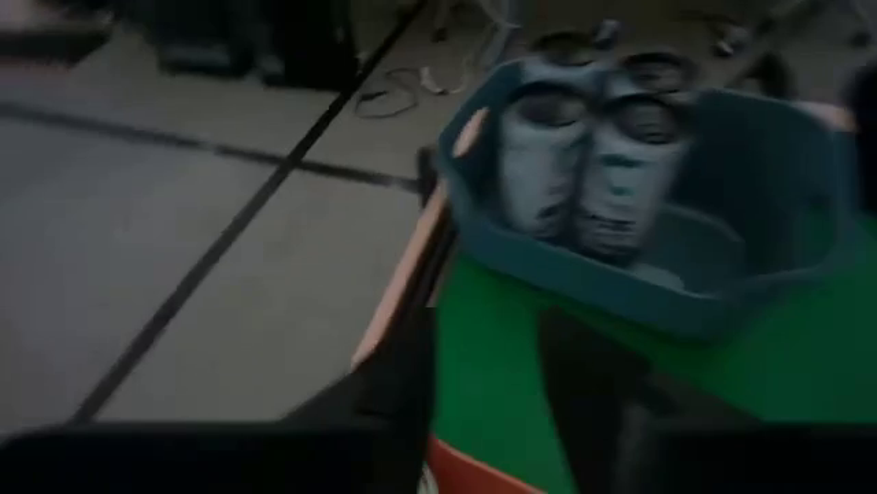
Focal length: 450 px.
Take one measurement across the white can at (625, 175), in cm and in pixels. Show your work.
Actual span ≈ 5.8 cm
Edge pixels: (589, 159), (665, 194)
Span in the image = √((665 - 589)² + (194 - 159)²) = 84 px
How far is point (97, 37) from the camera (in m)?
2.757
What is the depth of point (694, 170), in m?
0.395
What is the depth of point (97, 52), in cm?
263.6
